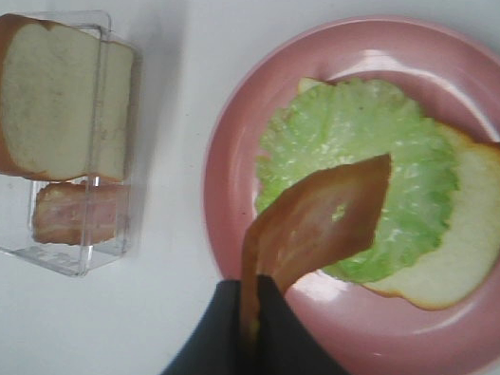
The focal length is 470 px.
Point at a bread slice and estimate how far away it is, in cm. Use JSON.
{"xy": [35, 74], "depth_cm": 28.4}
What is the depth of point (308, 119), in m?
0.28
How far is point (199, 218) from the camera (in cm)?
35.4
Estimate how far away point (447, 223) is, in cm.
24.9
